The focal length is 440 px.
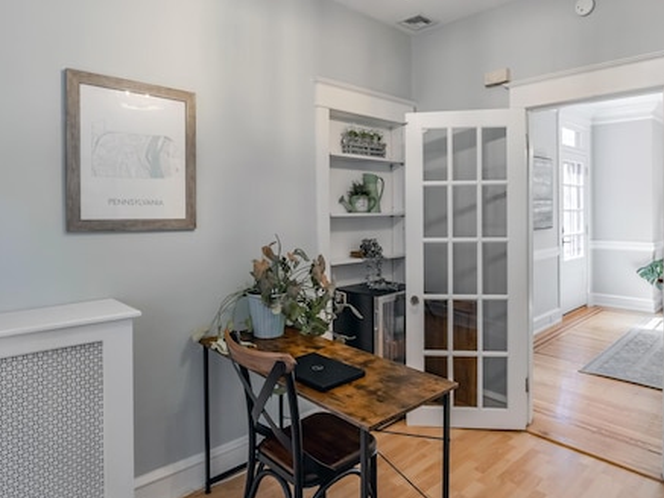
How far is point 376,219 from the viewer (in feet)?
11.0

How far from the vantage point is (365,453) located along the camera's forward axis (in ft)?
4.47

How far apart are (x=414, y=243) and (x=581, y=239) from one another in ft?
14.0

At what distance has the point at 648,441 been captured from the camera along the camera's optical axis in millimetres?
2628

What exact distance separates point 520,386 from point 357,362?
157 centimetres

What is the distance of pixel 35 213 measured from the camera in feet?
6.24

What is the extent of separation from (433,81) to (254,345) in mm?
2352

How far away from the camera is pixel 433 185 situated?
9.52 feet

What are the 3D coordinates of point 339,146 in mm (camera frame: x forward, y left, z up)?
(3072, -63, 724)

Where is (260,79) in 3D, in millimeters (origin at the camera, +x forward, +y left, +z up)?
(2514, 398, 969)

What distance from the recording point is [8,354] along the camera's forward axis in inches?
62.9

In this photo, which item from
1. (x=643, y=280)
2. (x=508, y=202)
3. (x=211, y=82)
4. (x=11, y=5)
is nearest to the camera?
(x=11, y=5)

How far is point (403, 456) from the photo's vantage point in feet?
8.63

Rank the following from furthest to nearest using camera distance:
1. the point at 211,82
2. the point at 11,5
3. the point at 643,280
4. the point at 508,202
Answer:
1. the point at 643,280
2. the point at 508,202
3. the point at 211,82
4. the point at 11,5

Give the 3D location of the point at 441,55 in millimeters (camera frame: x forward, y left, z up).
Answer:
(3165, -823, 1449)

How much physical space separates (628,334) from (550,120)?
265 cm

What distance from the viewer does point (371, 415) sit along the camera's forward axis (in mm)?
1358

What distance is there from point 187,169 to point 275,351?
1.00 metres

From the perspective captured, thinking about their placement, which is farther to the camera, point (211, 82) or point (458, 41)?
point (458, 41)

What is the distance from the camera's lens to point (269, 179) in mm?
2592

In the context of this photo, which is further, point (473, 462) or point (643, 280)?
point (643, 280)

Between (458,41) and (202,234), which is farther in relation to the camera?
(458,41)

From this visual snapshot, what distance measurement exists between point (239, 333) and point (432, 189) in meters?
1.54
